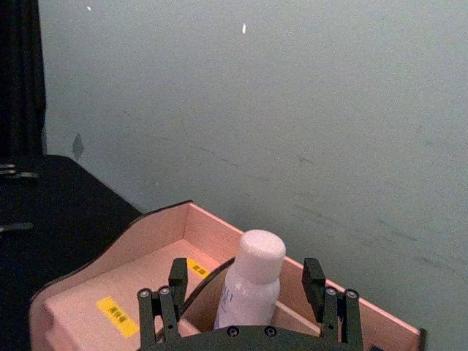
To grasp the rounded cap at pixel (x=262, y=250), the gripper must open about 3.3 centimeters.
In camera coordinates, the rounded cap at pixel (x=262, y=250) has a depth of 20.4 centimeters.
